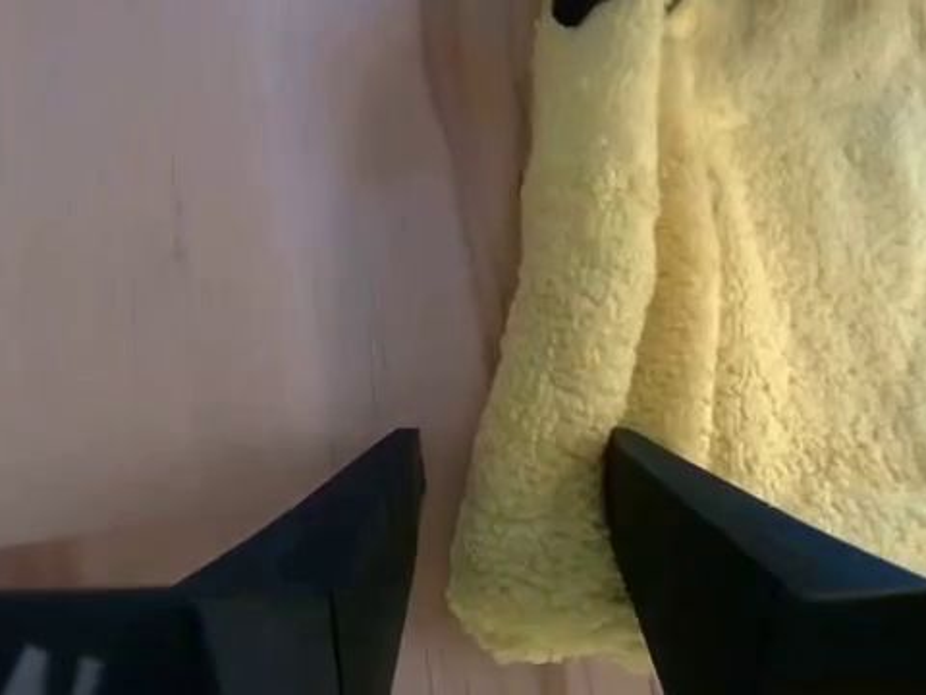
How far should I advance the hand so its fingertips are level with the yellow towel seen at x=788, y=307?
1.0 in

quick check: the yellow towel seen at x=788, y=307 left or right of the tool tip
Right

